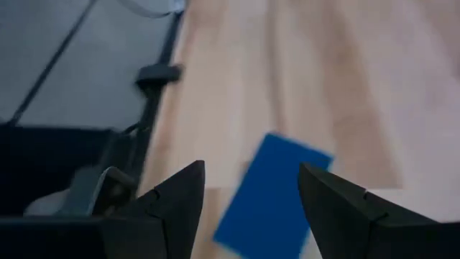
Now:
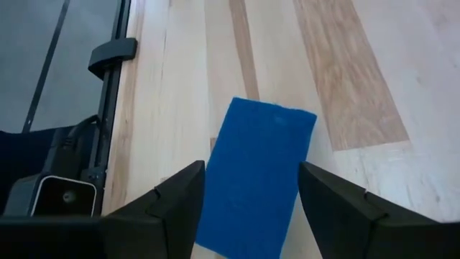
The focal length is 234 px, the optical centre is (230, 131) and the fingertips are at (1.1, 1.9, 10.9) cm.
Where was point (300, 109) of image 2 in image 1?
[320, 152]
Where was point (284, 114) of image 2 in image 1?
[305, 153]
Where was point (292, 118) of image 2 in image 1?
[311, 157]
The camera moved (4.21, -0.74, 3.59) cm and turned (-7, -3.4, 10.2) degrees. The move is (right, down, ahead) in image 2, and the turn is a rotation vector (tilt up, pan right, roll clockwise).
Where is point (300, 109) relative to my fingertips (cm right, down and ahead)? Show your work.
Same point in image 1: (320, 152)
Lens distortion: small
With the camera's turn undone = (320, 152) rotated by (7, 3.4, -10.2) degrees = (336, 106)
Disparity in x = 336 - 300 = 36 px
Pixels from centre = 336 - 230 = 106 px
Depth = (focal length * move right - pixels from centre * move ahead) / disparity = (234 * 4.21 - 106 * 3.59) / 36 = (985.14 - 380.54) / 36 = 604.6 / 36 = 16.8 cm
Right of the camera = (x - centre x) * depth / focal length = (300 - 230) * 16.8 / 234 = 5.0 cm
Down from the camera = (y - centre y) * depth / focal length = (109 - 131) * 16.8 / 234 = -1.6 cm
Offset = (right, down, depth) - fingertips = (5.0, -1.6, 16.8) - (1.1, 1.9, 10.9) = (3.9, -3.5, 5.9) cm
Is that point where the fingertips would close? no
